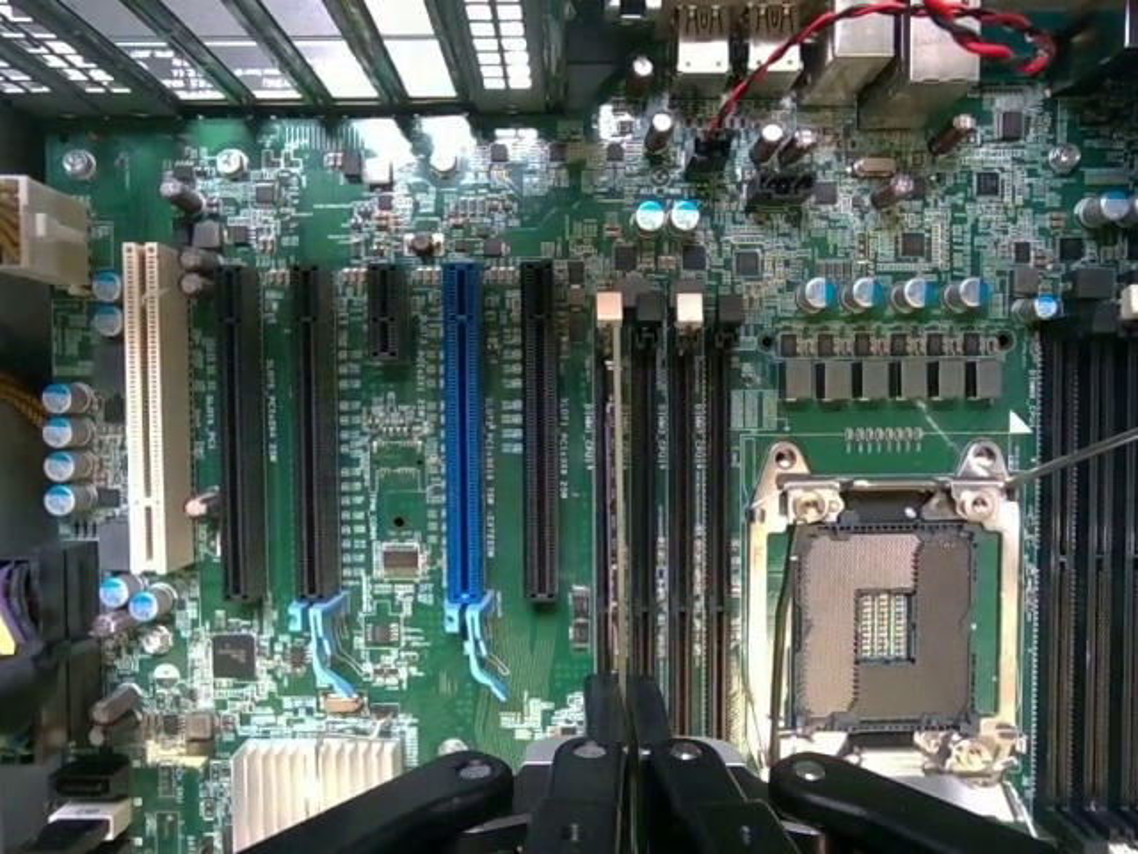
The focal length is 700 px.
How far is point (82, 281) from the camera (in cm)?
18.9
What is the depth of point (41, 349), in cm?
19.2
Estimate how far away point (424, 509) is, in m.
0.195
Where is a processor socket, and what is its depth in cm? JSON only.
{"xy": [884, 614], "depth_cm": 19.4}
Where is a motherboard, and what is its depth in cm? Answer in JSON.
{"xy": [408, 198], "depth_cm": 19.2}
